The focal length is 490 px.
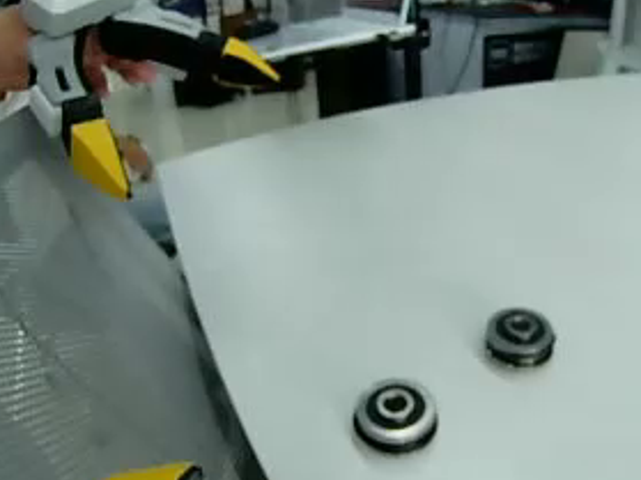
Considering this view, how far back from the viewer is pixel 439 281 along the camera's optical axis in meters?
0.34

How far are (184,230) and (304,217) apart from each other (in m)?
0.12

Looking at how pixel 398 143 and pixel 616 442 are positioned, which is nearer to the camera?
pixel 616 442

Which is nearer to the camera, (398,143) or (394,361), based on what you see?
(394,361)

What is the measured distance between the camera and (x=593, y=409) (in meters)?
0.23

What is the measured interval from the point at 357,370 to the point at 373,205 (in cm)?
20.2

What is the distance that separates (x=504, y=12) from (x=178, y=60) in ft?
6.26

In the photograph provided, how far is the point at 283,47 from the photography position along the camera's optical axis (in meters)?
0.73

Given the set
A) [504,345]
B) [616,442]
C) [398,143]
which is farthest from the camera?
[398,143]

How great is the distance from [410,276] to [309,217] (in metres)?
0.13

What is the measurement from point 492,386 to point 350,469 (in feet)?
0.31

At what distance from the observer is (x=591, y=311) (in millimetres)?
292

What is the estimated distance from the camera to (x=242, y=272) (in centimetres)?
38.7

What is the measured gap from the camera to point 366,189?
1.576 feet

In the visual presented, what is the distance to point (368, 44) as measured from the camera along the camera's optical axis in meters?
0.71

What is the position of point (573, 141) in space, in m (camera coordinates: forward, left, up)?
(0.545, -0.314, 0.127)

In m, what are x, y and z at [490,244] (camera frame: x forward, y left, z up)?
(0.374, -0.136, -0.004)

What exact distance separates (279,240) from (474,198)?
0.19 m

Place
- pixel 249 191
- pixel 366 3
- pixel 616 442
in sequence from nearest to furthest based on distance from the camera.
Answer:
1. pixel 616 442
2. pixel 249 191
3. pixel 366 3

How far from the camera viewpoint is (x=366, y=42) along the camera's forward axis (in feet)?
2.35

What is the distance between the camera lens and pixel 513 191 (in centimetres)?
44.6

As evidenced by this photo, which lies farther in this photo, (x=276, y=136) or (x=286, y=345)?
(x=276, y=136)

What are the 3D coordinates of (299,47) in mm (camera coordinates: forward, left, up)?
(703, 42, 290)
